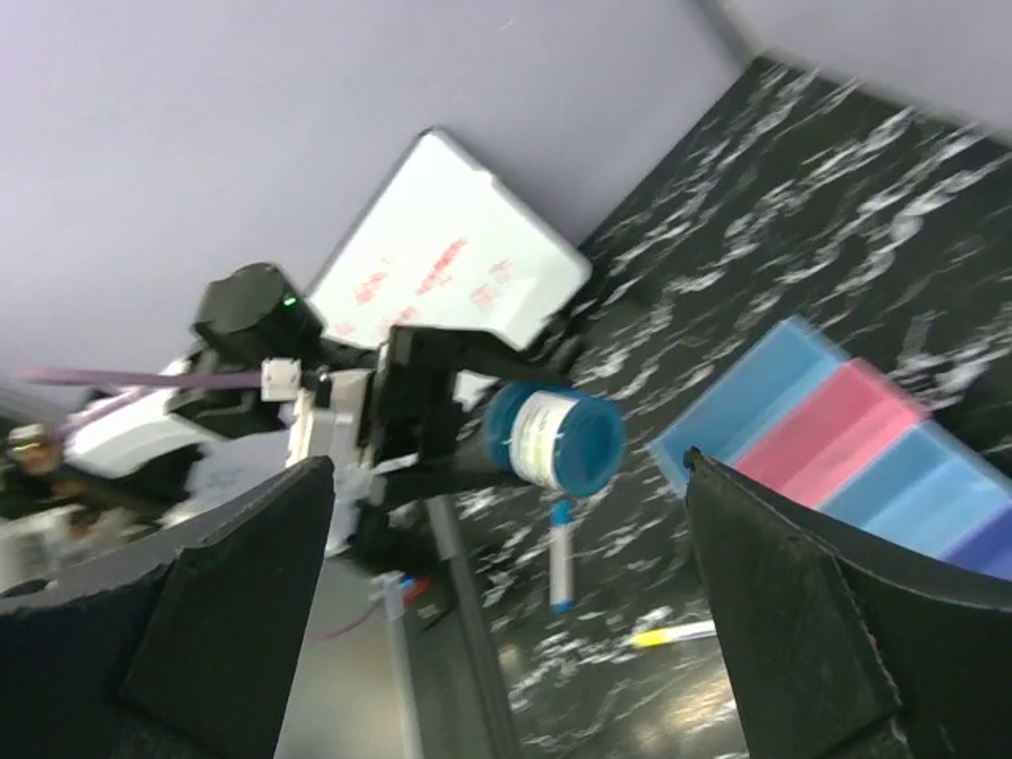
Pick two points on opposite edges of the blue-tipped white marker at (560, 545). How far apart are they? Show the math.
Real size ~ 12.3 cm
Edges: (559, 502), (562, 611)
Size in pixels = sqrt((562 - 559)**2 + (611 - 502)**2) = 109 px
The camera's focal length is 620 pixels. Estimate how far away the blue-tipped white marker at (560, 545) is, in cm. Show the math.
Depth = focal length * real size / size in pixels = 620 * 12.3 / 109 = 70.0 cm
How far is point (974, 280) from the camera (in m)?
0.508
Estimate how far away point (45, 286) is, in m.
0.830
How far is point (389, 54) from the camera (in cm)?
75.0
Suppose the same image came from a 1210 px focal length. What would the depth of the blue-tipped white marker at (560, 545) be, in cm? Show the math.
Depth = focal length * real size / size in pixels = 1210 * 12.3 / 109 = 136.5 cm
